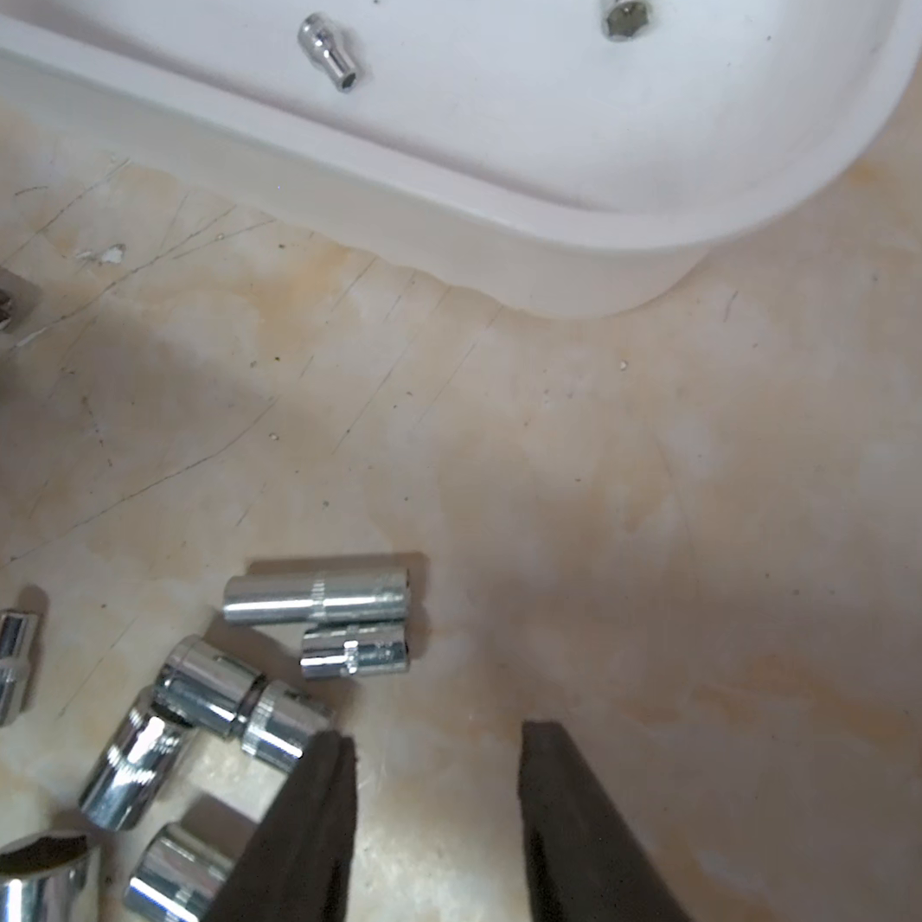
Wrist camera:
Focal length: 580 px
What lateral offset do the fingertips have to make up to be aligned with the sockets seen at (315, 601)?
a: 0.030 meters left
b: 0.030 meters right
a

Let me know the depth of the sockets seen at (315, 601).
a: 0.083 meters
b: 0.146 meters
b

